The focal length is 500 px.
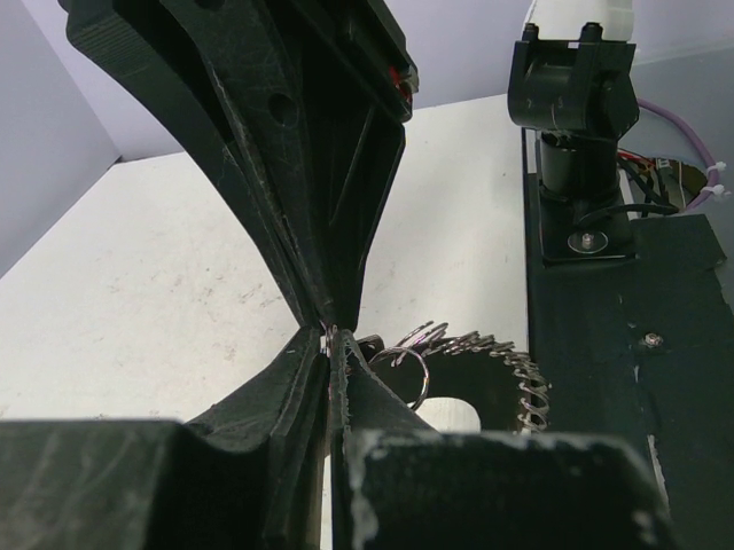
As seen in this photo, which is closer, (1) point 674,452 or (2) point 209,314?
(1) point 674,452

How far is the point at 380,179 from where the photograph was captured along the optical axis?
180 millimetres

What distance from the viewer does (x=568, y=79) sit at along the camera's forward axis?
367mm

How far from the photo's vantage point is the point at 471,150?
59.0cm

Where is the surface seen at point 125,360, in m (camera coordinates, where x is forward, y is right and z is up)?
(0.473, -0.237, -0.084)

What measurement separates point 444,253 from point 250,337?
0.642 feet

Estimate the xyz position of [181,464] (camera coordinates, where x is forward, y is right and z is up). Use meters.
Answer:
(0.038, -0.014, -0.015)

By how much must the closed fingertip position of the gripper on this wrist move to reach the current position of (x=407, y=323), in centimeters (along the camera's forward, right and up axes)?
(26.5, 4.5, -2.2)

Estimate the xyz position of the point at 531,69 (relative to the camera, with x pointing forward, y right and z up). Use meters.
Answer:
(0.384, 0.125, 0.157)

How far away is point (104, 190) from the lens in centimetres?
80.6

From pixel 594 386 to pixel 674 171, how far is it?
0.846 feet

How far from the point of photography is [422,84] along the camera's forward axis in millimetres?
736

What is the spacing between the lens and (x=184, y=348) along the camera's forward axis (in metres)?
0.46

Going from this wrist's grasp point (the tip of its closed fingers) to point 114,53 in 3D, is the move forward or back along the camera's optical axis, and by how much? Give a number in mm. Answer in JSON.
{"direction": "back", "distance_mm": 21}

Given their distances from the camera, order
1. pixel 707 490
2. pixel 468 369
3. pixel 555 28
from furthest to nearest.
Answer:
pixel 555 28, pixel 707 490, pixel 468 369

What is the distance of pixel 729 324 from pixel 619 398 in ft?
0.31

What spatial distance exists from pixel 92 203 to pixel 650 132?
0.78 m

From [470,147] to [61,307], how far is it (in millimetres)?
526

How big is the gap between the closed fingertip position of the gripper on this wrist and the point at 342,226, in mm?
38

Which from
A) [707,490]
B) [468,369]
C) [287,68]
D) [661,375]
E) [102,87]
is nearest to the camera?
[287,68]

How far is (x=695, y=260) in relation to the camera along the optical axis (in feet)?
1.26

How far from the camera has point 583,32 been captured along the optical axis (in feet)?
1.16

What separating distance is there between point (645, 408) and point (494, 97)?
48.3 cm

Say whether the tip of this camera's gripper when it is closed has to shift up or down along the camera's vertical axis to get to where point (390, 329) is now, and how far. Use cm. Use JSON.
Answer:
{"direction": "down", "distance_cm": 2.7}

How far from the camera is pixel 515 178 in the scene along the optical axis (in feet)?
1.73

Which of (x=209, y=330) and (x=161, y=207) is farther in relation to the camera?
(x=161, y=207)
